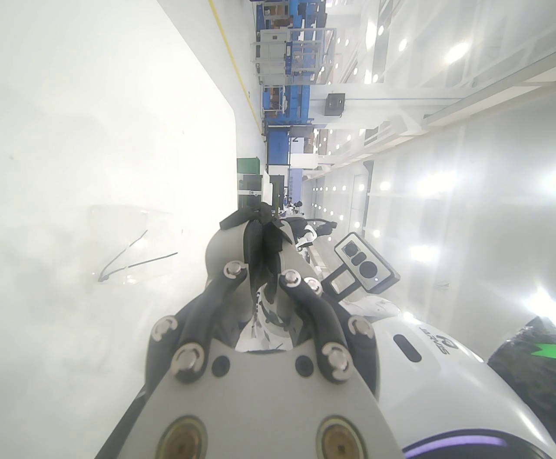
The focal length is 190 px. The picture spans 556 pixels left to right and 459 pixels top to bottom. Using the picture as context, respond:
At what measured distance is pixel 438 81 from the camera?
4155 mm

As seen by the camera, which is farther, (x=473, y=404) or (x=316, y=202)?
(x=316, y=202)

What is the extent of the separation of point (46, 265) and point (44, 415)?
0.454ft

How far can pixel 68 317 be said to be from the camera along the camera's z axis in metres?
0.197

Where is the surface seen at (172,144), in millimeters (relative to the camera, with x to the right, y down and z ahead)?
(-179, -159, 367)

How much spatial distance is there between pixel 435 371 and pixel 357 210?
6.761 m

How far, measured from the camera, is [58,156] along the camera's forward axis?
0.609 feet

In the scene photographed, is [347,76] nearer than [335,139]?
Yes

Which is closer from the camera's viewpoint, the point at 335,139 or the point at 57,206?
the point at 57,206

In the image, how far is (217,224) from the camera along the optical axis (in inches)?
24.46

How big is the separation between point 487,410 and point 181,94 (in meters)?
0.757

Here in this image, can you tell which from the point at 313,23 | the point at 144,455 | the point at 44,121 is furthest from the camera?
the point at 313,23

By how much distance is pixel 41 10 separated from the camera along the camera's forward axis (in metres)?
0.169

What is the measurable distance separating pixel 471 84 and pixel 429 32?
1402 mm

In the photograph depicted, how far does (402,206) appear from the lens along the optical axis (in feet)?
16.641

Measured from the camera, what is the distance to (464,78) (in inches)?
148.41

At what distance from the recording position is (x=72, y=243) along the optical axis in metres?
0.200

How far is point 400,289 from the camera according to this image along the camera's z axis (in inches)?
196.78

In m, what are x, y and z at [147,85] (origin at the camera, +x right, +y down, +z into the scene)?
(-0.183, -0.219, 0.298)

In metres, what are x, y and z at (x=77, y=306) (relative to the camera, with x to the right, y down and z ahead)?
(-0.202, 0.083, 0.206)

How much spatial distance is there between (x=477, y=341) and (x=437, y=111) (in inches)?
186.12

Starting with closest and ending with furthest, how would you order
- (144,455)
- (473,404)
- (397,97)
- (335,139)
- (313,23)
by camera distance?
(144,455) < (473,404) < (313,23) < (397,97) < (335,139)

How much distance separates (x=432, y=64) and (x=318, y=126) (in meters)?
2.486
